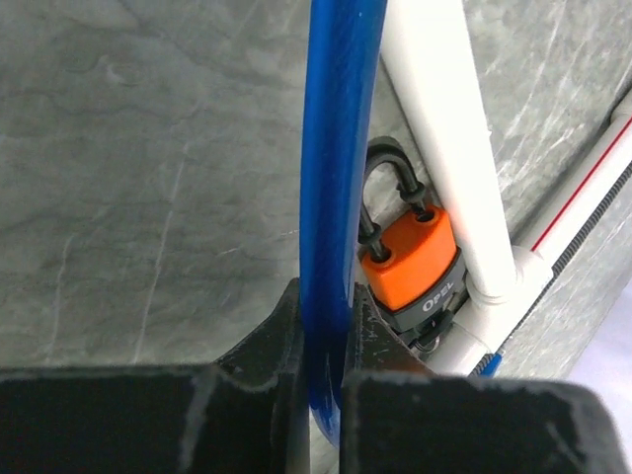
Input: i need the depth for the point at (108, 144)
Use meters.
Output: 0.100 m
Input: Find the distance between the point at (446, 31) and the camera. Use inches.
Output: 4.3 in
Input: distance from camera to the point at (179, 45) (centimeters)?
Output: 9.9 cm
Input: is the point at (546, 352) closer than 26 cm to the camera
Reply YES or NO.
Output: NO
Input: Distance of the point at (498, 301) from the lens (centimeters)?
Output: 23.6 cm
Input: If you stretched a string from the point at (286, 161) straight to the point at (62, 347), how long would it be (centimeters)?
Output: 7.9 cm
